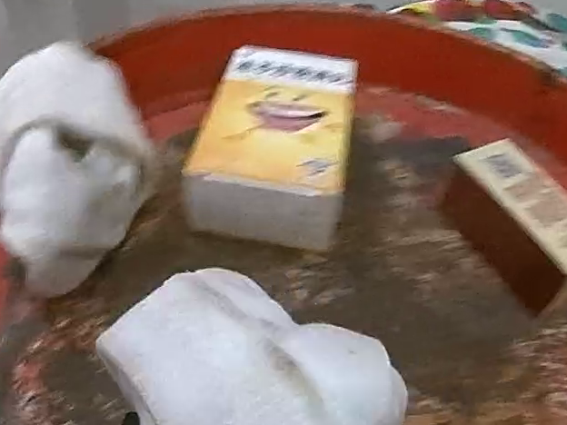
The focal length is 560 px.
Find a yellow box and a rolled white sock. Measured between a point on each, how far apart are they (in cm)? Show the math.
Yellow box: at (274, 143), depth ≈ 19.0 cm
Rolled white sock: at (255, 406), depth ≈ 9.6 cm
Offset in the image plane ≈ 7.1 cm
Depth offset = 19.0 - 9.6 = 9.4 cm
Distance = sqrt(offset in the image plane^2 + depth offset^2) = sqrt(7.1^2 + 9.4^2) = 11.8 cm
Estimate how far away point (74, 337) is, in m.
0.175
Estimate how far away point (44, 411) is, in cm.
15.9
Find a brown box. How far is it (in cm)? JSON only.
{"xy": [523, 223], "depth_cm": 17.6}
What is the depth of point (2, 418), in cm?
15.6
